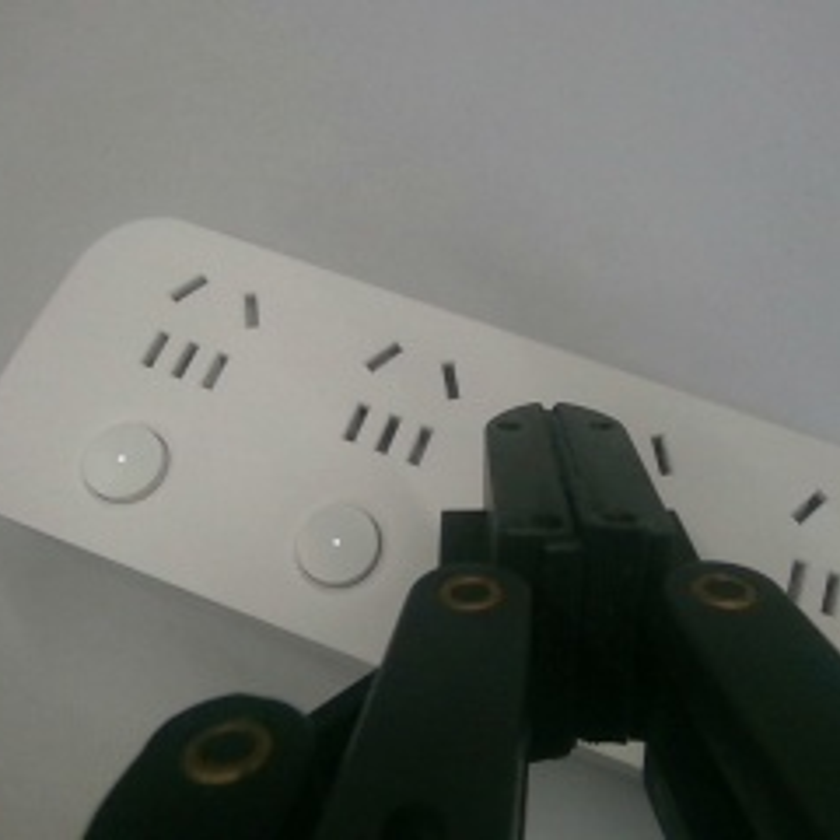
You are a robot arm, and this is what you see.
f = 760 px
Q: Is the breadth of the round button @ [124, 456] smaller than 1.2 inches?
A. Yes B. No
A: A.
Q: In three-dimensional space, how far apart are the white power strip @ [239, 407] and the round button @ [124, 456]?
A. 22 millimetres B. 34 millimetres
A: A.
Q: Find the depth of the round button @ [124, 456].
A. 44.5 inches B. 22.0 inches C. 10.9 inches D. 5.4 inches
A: D.
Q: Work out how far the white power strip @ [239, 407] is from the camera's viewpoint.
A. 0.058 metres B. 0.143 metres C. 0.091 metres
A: B.
